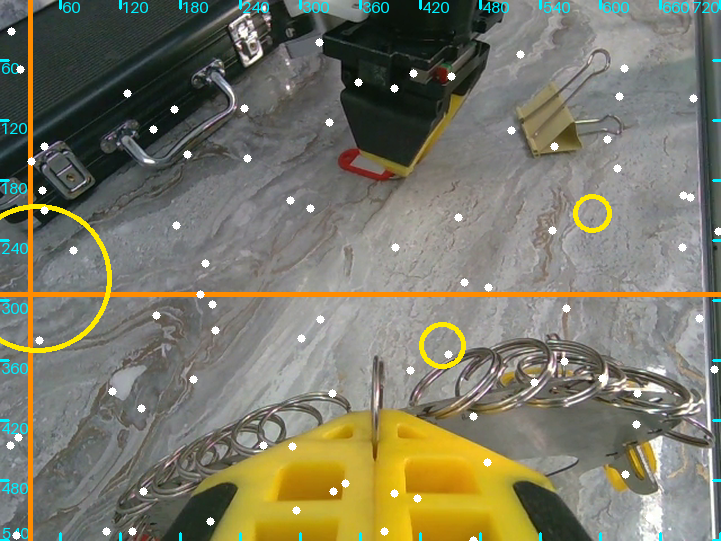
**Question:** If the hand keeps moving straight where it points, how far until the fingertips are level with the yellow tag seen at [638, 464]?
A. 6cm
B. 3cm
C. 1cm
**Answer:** B. 3cm

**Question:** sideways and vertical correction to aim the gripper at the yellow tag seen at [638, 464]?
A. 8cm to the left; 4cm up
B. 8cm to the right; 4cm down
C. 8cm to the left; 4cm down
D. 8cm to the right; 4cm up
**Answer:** B. 8cm to the right; 4cm down

